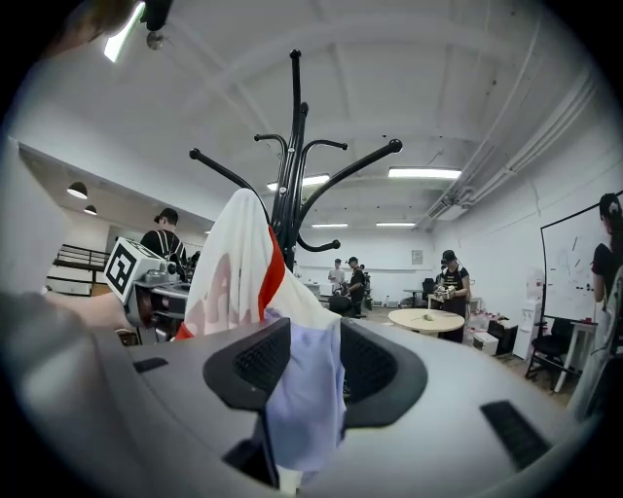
please estimate depth for the surface at (204, 305)

97 millimeters

Is it the surface at (286, 251) or the surface at (391, 184) that's farther from the camera?

the surface at (391, 184)

In this picture, how far from the camera is the surface at (188, 307)?

93 millimeters

Estimate the camera's range to the surface at (445, 276).

1740 millimeters

Measure the straight-line distance from the surface at (261, 267) to the surface at (391, 184).

3909 millimeters

